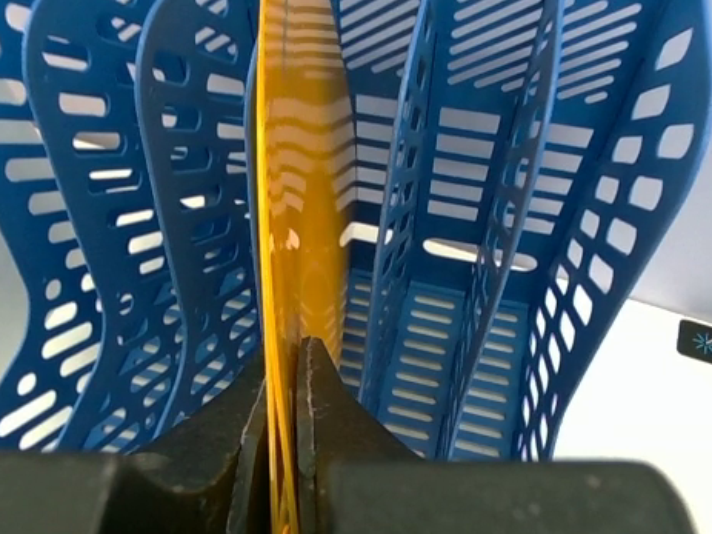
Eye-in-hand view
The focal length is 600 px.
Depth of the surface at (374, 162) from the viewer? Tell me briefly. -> The depth at the surface at (374, 162) is 0.40 meters.
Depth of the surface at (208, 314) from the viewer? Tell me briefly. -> The depth at the surface at (208, 314) is 0.36 meters.
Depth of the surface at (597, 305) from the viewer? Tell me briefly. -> The depth at the surface at (597, 305) is 0.27 meters.
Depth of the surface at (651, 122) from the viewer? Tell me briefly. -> The depth at the surface at (651, 122) is 0.26 meters.
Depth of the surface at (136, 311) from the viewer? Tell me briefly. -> The depth at the surface at (136, 311) is 0.37 meters.
